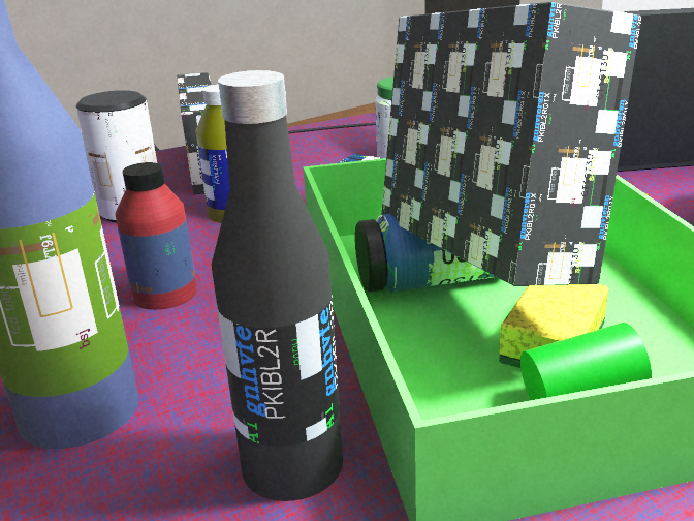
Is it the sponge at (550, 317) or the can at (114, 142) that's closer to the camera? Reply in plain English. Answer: Closer: the sponge
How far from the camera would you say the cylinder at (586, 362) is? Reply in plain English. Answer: Depth: 17.8in.
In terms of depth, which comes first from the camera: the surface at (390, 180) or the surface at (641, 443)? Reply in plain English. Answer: The surface at (641, 443), I think.
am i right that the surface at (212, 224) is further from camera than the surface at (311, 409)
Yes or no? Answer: Yes.
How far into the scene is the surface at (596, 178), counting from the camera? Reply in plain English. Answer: Looks like 17.5in.
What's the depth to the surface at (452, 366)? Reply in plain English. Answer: About 20.9in from the camera.
